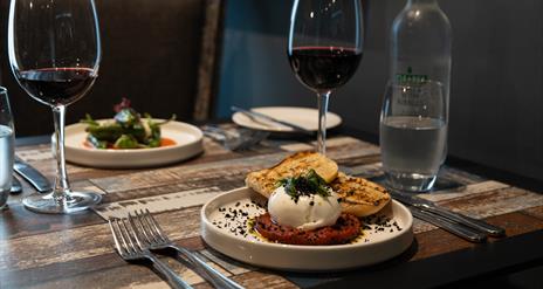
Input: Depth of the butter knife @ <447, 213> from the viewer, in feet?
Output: 4.1 feet
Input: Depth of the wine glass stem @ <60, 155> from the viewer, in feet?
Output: 4.2 feet
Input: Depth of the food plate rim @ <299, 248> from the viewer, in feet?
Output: 3.5 feet
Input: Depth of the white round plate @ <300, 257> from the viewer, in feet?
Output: 3.5 feet
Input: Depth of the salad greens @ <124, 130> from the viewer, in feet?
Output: 5.1 feet
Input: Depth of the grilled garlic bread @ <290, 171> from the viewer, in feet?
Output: 4.2 feet
